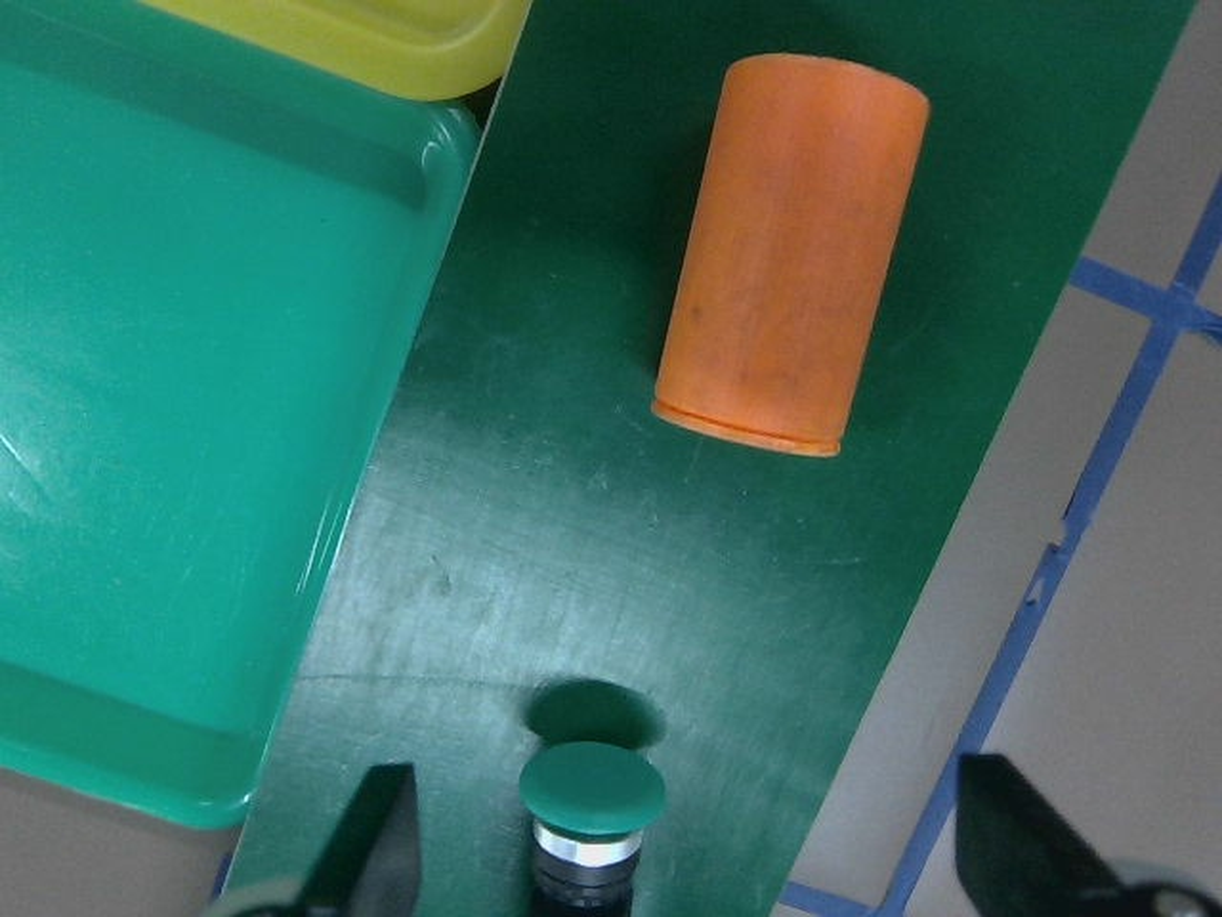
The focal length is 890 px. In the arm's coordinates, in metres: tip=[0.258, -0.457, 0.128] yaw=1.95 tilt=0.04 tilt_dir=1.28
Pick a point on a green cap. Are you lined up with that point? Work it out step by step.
Green cap: pixel (594, 791)
Where the gripper would land: (651, 641)
Offset right in the picture ~ -0.015 m
Offset up in the picture ~ -0.036 m
Picture right, in the arm's axes = (cos(yaw), sin(yaw)) = (cos(1.95), sin(1.95)) = (-0.370, 0.929)
Picture up, in the arm's axes = (-sin(yaw), cos(yaw)) = (-0.929, -0.370)
Move = offset right * picture right + offset up * picture up = -0.015 * (-0.370, 0.929) + (-0.036) * (-0.929, -0.370) = (0.039, -0.001) m
New position = tip + move = (0.258, -0.457) + (0.039, -0.001) = (0.297, -0.458) m
Length of the move = sqrt(0.039**2 + (-0.001)**2) = 0.039 m
Lined up (within 0.02 m)? 0.039 >= 0.02, so no
